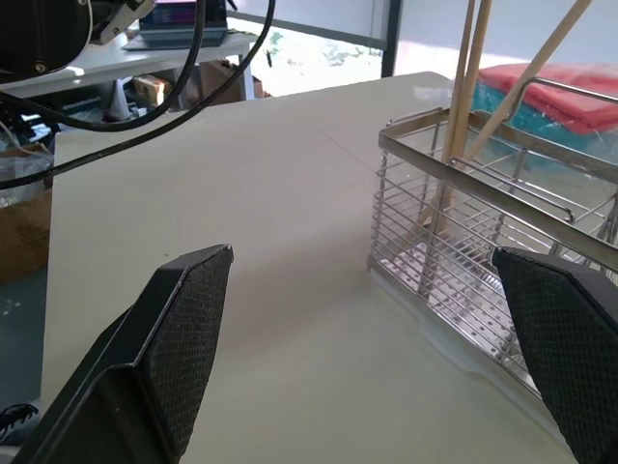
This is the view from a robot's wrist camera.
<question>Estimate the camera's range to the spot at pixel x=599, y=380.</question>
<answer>Approximately 0.064 m</answer>
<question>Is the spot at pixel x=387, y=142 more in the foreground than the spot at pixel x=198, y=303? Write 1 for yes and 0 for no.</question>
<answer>0</answer>
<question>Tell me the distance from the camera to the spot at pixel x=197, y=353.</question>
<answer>Approximately 0.076 m</answer>
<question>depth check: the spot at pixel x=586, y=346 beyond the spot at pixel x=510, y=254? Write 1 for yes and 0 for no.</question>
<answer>0</answer>
